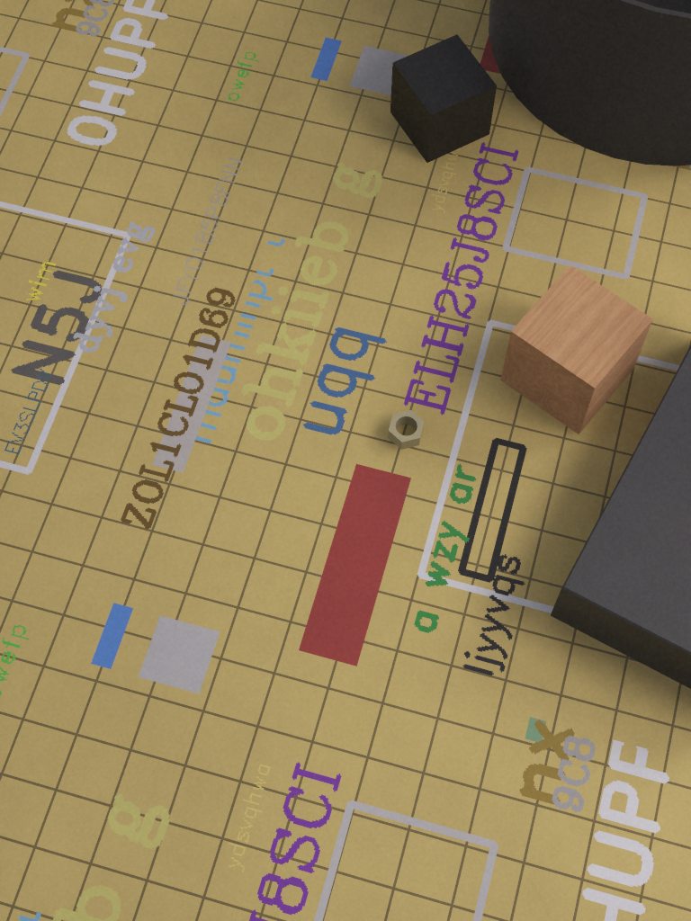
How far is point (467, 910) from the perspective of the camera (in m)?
0.59

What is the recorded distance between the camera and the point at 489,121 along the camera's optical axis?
2.498 ft

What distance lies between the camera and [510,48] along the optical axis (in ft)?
2.50

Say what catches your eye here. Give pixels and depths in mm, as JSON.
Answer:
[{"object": "block", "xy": [574, 348], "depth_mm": 657}]

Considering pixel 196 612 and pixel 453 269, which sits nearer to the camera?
pixel 196 612

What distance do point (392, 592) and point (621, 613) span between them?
4.30 inches

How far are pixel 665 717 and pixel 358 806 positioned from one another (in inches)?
5.72

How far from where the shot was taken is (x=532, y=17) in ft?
2.37

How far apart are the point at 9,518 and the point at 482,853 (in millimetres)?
273

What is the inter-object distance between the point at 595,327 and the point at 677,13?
0.506 feet

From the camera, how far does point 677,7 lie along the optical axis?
2.648ft

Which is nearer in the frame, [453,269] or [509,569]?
[509,569]

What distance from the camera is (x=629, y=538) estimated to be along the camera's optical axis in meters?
0.63

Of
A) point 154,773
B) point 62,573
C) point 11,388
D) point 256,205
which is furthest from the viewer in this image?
point 256,205

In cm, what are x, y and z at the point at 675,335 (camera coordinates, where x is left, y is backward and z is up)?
(-17.0, -71.7, 6.4)

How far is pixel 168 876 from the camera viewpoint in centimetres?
60.0

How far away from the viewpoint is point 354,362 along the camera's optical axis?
2.327 feet

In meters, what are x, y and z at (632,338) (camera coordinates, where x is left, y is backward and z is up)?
(-0.137, -0.660, 0.058)
